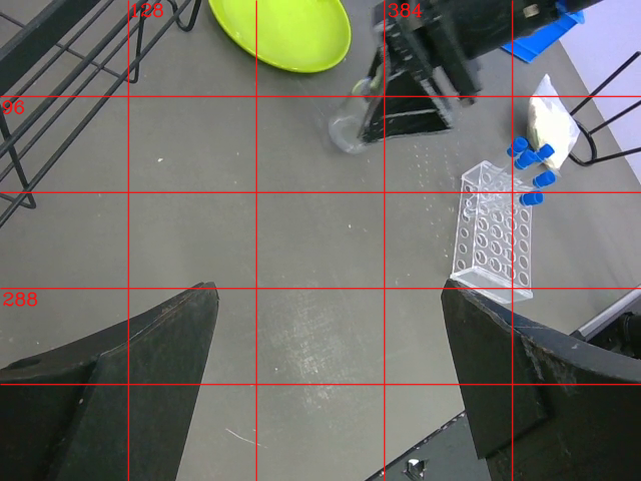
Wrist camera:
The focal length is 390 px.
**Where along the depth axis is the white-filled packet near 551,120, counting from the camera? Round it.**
From where the picture was taken, the white-filled packet near 551,120 is about 20 inches away.

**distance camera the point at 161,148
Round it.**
From where the picture was taken, the point at 161,148 is about 12 inches away.

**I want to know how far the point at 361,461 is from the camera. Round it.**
The distance from the camera to the point at 361,461 is 12 inches.

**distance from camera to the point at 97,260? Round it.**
The range from the camera to the point at 97,260 is 10 inches.

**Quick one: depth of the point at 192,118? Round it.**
The distance between the lens and the point at 192,118 is 13 inches.

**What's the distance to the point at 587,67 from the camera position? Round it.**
From the look of it, the point at 587,67 is 26 inches from the camera.

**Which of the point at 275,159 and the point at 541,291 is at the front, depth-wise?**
Weighing the point at 275,159 against the point at 541,291 for camera distance, the nearer is the point at 275,159.

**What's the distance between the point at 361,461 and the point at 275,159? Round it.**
As the crow flies, the point at 361,461 to the point at 275,159 is 10 inches.

